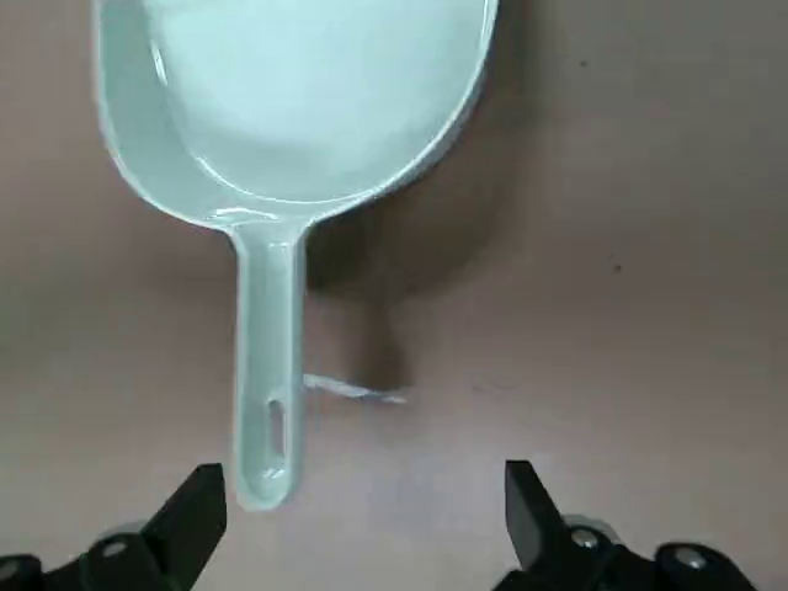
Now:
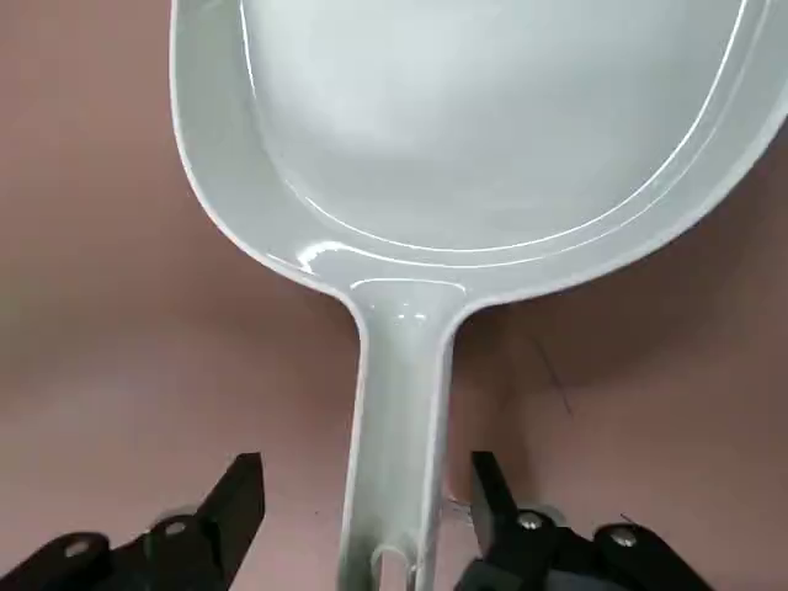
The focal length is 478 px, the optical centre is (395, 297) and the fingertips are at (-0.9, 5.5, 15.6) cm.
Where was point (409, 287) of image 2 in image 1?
[281, 224]
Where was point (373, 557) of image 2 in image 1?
[265, 411]
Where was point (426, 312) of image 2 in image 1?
[289, 234]
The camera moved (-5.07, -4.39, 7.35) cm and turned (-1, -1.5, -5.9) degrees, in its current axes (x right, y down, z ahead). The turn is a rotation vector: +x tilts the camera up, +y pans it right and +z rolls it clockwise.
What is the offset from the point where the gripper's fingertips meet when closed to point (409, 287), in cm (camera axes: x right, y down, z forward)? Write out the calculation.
Same point in image 1: (281, 224)
Lens distortion: small
With the camera's turn undone = (281, 224) rotated by (1, 1.5, 5.9) degrees = (302, 205)
Shift in x = 302 - 409 = -107 px
Pixels from centre = 302 - 395 = -93 px
Depth = (focal length * move right - pixels from centre * move ahead) / shift = (478 * (-5.07) - (-93) * 7.35) / (-107) = (-2423.46 - (-683.55)) / (-107) = -1739.91 / (-107) = 16.3 cm
Right of the camera = (x - centre x) * depth / focal length = (409 - 395) * 16.3 / 478 = 0.5 cm
Down from the camera = (y - centre y) * depth / focal length = (287 - 297) * 16.3 / 478 = -0.3 cm
From the fingertips = (right, down, depth) - fingertips = (0.5, -0.3, 16.3) - (-0.9, 5.5, 15.6) = (1.4, -5.8, 0.7) cm
Would closing now pinch that exact spot? no
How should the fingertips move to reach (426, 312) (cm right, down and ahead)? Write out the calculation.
Same point in image 1: (289, 234)
Lens distortion: small
With the camera's turn undone = (289, 234) rotated by (1, 1.5, 5.9) degrees = (309, 216)
Shift in x = 309 - 426 = -117 px
Pixels from centre = 309 - 395 = -86 px
Depth = (focal length * move right - pixels from centre * move ahead) / shift = (478 * (-5.07) - (-86) * 7.35) / (-117) = (-2423.46 - (-632.1)) / (-117) = -1791.36 / (-117) = 15.3 cm
Right of the camera = (x - centre x) * depth / focal length = (426 - 395) * 15.3 / 478 = 1.0 cm
Down from the camera = (y - centre y) * depth / focal length = (312 - 297) * 15.3 / 478 = 0.5 cm
From the fingertips = (right, down, depth) - fingertips = (1.0, 0.5, 15.3) - (-0.9, 5.5, 15.6) = (1.9, -5.0, -0.3) cm
Would closing now pinch that exact spot? no
